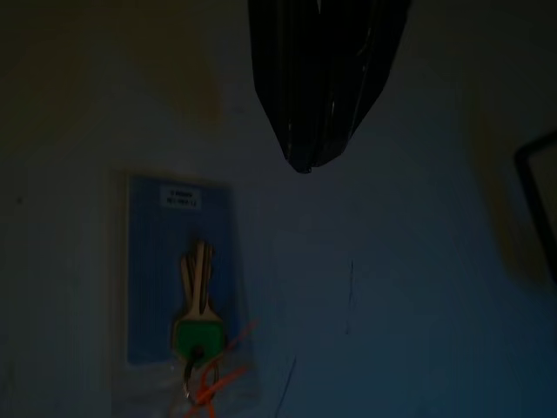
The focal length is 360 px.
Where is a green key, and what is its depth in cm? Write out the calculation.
Pixel: (197, 337)
Edge pixels: (198, 242), (198, 365)
Size in the image = 365 - 242 = 123 px
True size ≈ 5.4 cm
Depth = focal length · true size / size in the image = 360 · 5.4 / 123 = 15.8 cm
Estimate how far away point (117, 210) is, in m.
0.158
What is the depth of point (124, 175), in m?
0.163
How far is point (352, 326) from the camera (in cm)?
19.7
